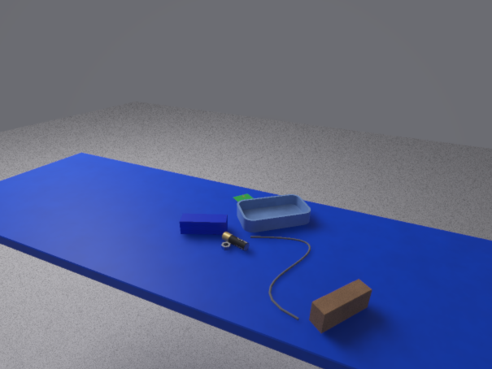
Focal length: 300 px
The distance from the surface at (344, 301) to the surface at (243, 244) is 26.8 centimetres.
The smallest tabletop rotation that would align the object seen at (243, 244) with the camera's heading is 51 deg.
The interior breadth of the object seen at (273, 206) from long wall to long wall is 10.2 centimetres.
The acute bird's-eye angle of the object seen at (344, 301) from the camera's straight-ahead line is 61 deg.
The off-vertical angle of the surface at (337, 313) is 1 deg.
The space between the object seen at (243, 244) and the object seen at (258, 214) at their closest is 5.0 centimetres.
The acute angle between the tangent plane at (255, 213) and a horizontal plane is 0 deg.
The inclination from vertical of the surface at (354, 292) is 89 deg.
